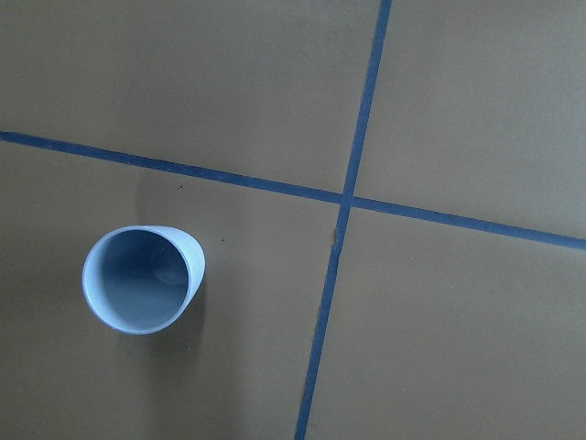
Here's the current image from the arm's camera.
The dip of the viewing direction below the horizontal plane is 87°.
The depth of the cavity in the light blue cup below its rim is 10 centimeters.
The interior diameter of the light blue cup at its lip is 7 centimeters.
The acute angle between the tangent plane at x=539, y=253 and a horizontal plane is 0°.
